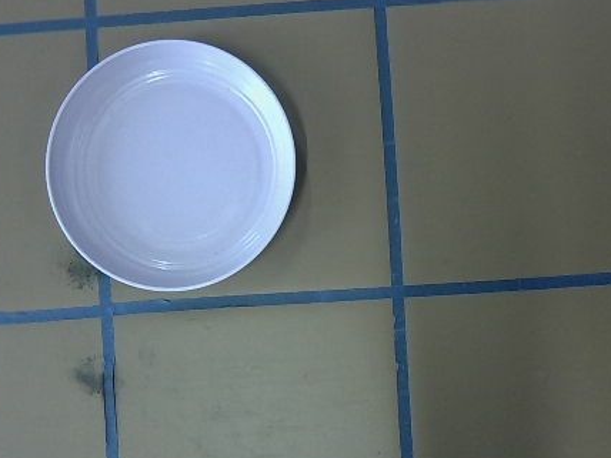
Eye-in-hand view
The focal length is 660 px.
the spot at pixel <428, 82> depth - 53.7 centimeters
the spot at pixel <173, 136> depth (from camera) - 55.3 centimeters
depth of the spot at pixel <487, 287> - 52.4 centimeters
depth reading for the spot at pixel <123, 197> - 55.5 centimeters
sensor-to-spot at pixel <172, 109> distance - 55.4 centimeters
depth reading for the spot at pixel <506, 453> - 51.7 centimeters
